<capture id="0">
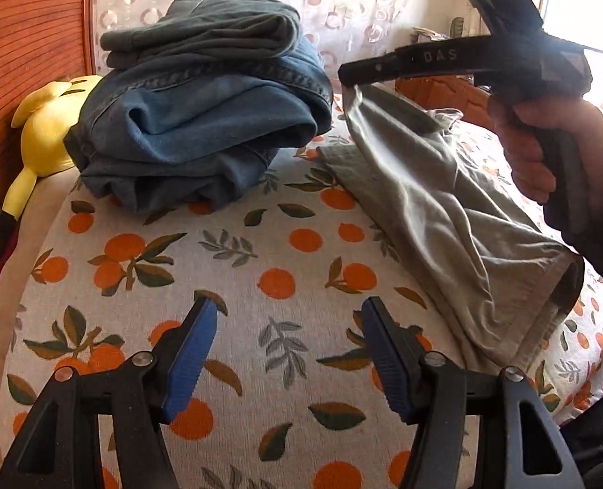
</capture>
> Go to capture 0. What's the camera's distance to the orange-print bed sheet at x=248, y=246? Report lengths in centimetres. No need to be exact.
17 cm
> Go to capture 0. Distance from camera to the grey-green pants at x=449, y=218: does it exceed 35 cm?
No
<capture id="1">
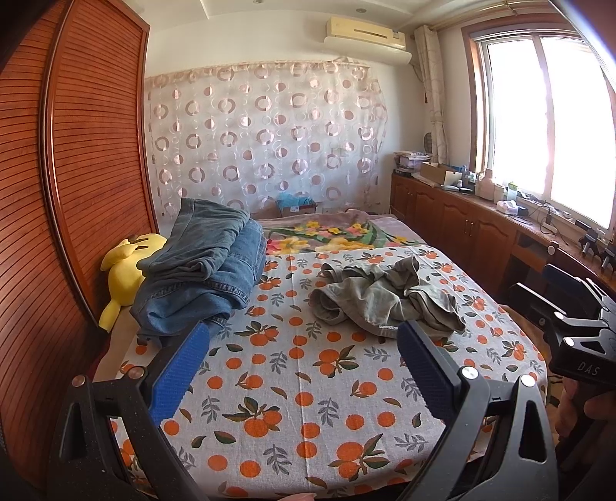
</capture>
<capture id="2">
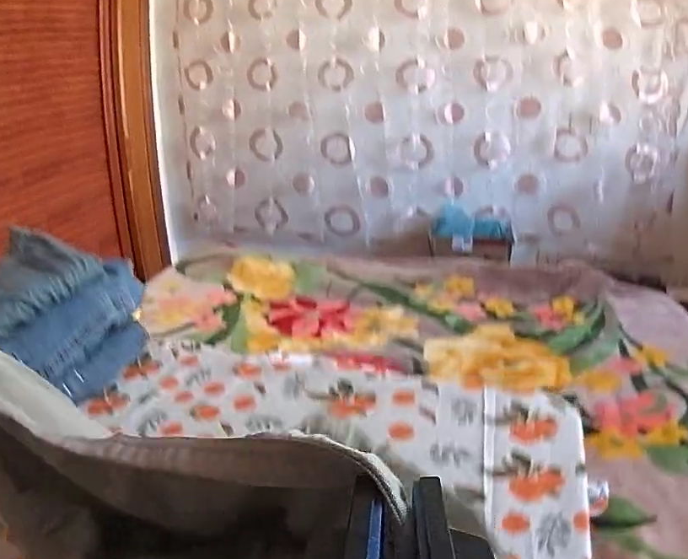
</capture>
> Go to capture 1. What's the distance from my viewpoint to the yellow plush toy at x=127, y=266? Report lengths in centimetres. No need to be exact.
62 cm
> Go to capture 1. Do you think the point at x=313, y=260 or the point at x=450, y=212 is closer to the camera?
The point at x=313, y=260
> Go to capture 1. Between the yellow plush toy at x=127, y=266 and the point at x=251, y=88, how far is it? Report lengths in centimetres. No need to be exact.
180 cm
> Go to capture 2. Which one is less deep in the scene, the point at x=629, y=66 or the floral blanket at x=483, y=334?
The floral blanket at x=483, y=334
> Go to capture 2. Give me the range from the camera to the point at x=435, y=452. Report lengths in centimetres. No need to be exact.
41 cm
